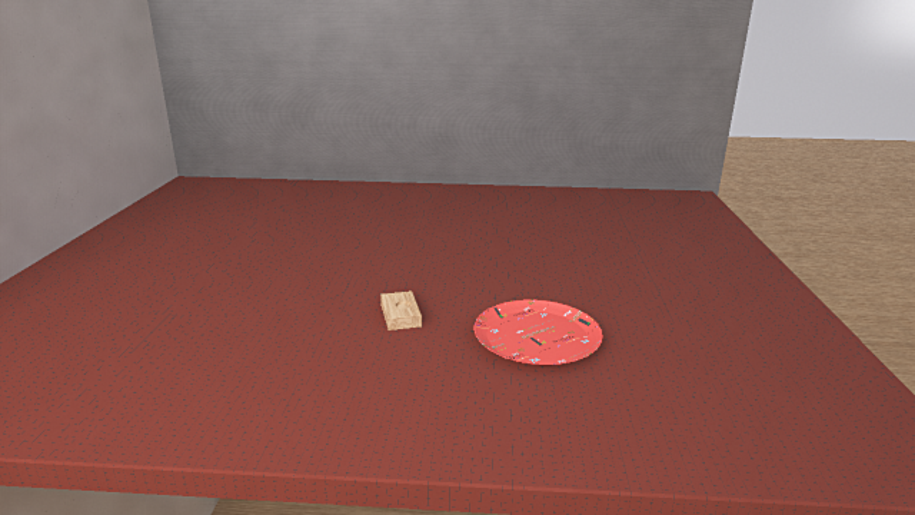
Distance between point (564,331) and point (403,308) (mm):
184
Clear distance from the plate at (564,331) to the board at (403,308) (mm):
61
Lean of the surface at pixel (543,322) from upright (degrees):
90
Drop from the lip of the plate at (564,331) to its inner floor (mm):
8
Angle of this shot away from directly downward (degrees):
66
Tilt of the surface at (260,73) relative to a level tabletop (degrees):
90
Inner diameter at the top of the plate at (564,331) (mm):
137
